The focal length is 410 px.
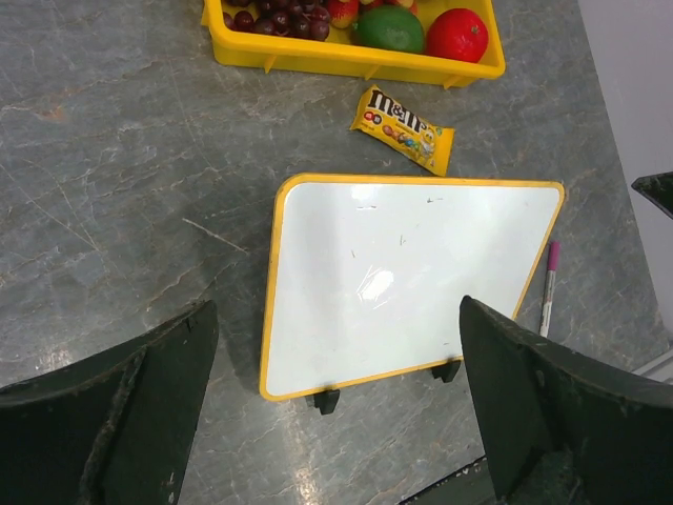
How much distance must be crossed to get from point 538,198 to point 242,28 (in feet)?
1.116

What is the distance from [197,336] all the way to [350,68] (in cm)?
42.0

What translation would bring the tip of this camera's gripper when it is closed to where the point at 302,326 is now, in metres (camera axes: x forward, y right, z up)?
(0.196, -0.032, -0.042)

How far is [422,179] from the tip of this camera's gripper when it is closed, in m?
0.206

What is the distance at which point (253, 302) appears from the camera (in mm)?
399

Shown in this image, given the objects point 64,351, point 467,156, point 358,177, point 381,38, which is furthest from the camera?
point 467,156

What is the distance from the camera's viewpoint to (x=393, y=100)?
19.28 inches

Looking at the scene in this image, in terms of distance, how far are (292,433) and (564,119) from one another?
641 mm

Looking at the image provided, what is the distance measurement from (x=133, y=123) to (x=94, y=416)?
36.4 centimetres

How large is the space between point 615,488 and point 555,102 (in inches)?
29.23

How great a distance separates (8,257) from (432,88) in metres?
0.499

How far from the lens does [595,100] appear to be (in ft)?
2.408

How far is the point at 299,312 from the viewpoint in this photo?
0.336 meters

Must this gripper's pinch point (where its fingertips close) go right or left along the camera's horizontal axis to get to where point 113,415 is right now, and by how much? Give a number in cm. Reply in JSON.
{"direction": "left", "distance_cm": 4.3}

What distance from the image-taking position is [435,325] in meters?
0.421

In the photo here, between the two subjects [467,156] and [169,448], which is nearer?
[169,448]

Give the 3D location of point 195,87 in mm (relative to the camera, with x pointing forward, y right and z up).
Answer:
(404, -146, 163)

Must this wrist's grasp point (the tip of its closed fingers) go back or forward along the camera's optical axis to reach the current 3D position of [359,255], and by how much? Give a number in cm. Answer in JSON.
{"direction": "forward", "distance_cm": 18.5}

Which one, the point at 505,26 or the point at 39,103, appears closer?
the point at 39,103

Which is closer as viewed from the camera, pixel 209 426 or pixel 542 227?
pixel 209 426

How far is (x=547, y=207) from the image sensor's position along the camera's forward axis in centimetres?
40.8

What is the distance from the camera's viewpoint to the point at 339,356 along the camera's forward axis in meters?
0.379

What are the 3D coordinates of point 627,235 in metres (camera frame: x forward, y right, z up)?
(0.714, 0.497, 0.032)

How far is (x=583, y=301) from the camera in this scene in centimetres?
62.9

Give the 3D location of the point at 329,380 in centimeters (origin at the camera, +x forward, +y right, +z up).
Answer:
(38.9, -1.3, -12.0)

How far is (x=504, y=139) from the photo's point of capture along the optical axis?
0.602 metres

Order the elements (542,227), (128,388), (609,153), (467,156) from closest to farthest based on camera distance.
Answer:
(128,388), (542,227), (467,156), (609,153)
